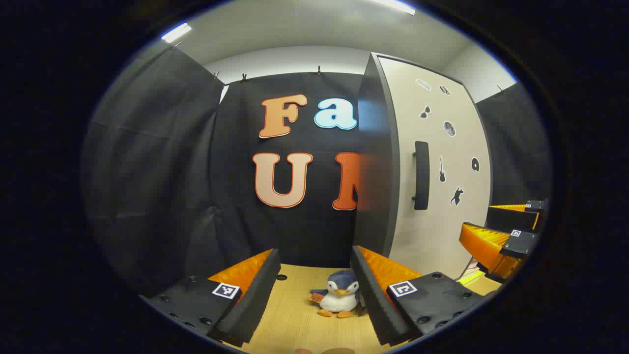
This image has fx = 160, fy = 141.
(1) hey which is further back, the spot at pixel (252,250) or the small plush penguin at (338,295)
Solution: It would be the spot at pixel (252,250).
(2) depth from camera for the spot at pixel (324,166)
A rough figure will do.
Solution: That's 81 cm.
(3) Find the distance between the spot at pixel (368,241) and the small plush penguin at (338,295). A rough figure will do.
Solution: Around 21 cm.
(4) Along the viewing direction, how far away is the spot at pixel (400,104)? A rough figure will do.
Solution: It's about 29 cm away.
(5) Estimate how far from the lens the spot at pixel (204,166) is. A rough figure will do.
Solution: Depth: 69 cm.
